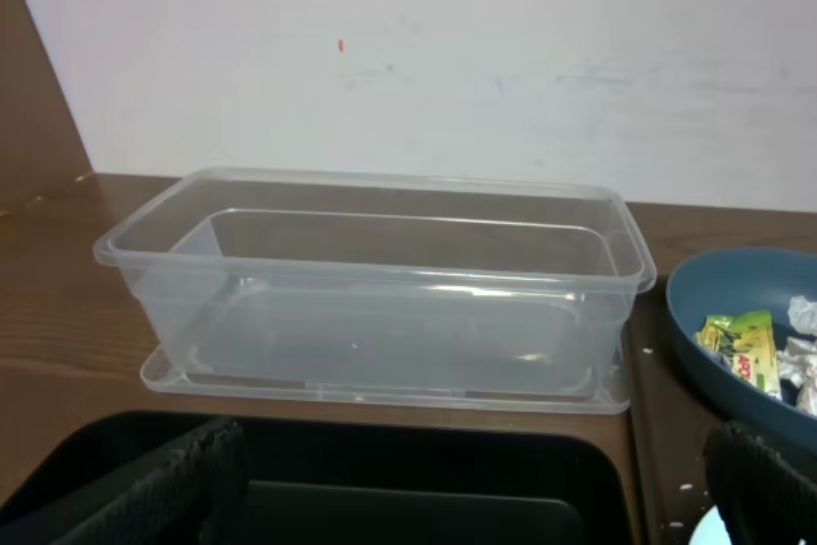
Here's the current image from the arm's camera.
The dark blue bowl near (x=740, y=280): left or right of the hand?
(A) right
(B) left
=> (A)
What's the z-distance of the black tray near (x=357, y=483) from the camera?
(A) 472 mm
(B) 148 mm
(C) 264 mm
=> (C)
how far ahead of the gripper tips is the dark blue bowl along its axis
(A) 482 mm
(B) 790 mm
(C) 295 mm
=> (C)
Q: lateral offset of the black tray from the end effector's fingertips.
(A) left: 64 mm
(B) right: 64 mm
=> (A)
In the hand cam, gripper up or down to aim squarely at the black tray?
(A) up
(B) down
=> (B)
